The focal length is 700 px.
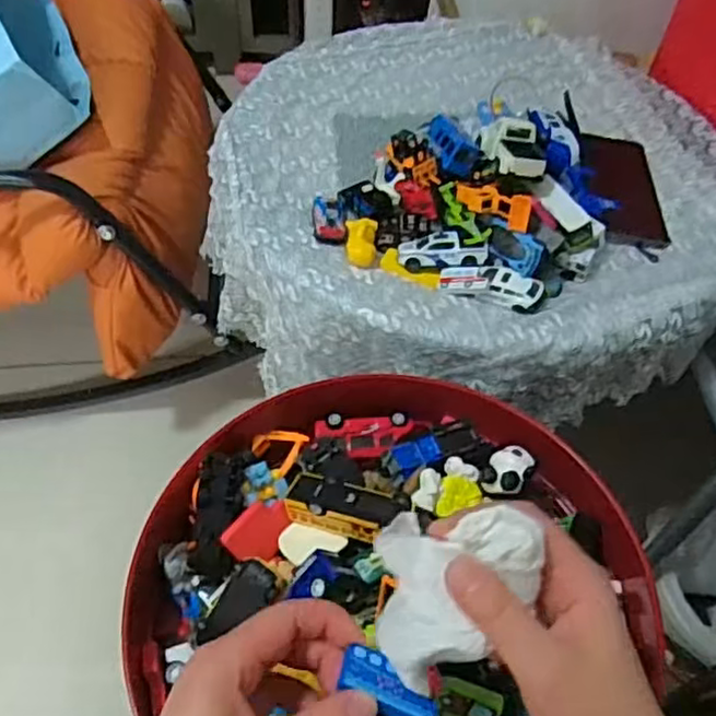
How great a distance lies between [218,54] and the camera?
1832 millimetres

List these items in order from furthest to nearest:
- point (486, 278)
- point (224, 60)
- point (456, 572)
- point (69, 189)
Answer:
point (224, 60)
point (69, 189)
point (486, 278)
point (456, 572)

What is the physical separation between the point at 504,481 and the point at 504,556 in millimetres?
172

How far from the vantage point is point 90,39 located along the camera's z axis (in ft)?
3.668

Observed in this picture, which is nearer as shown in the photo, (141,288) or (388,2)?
(141,288)

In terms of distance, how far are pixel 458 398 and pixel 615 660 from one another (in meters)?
0.269

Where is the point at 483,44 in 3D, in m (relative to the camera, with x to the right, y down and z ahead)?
(0.168, -0.419, 0.949)

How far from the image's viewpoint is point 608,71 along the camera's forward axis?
3.014 feet

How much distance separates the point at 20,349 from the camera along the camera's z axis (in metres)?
1.335

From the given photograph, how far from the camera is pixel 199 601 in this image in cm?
46.2

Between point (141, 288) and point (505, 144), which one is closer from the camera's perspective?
point (505, 144)

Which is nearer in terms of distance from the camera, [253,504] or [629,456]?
[253,504]

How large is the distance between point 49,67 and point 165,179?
24.5cm

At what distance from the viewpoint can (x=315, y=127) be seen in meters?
0.818

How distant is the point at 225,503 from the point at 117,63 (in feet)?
2.878

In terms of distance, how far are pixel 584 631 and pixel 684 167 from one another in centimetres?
65.5

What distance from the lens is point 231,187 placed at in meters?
0.725

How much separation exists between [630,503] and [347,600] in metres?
0.923

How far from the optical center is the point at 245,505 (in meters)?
0.470

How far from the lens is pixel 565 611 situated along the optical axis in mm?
310

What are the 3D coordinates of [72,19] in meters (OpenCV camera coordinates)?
(-0.466, -0.553, 1.150)

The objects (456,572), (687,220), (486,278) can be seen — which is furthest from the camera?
(687,220)

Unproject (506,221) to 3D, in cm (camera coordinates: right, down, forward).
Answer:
(13.6, -12.5, 64.9)
